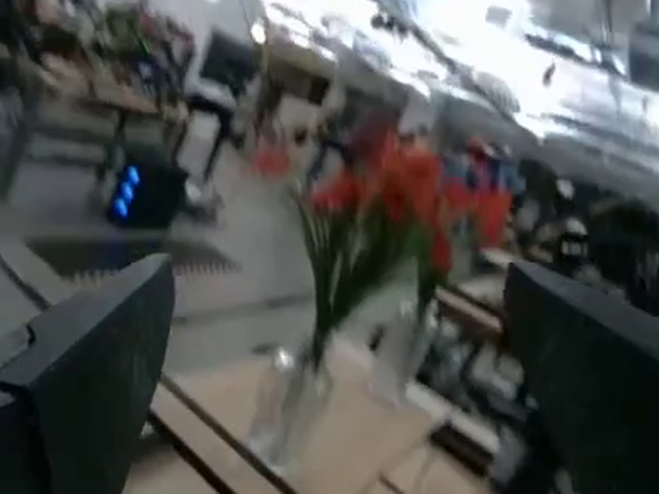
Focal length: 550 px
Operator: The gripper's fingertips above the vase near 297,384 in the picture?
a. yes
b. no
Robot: a. yes
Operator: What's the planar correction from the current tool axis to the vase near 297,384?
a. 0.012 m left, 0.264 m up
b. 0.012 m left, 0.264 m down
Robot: b. 0.012 m left, 0.264 m down
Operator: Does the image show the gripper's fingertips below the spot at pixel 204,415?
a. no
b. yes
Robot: a. no
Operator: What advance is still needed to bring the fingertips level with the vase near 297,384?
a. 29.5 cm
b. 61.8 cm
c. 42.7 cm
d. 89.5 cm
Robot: a. 29.5 cm
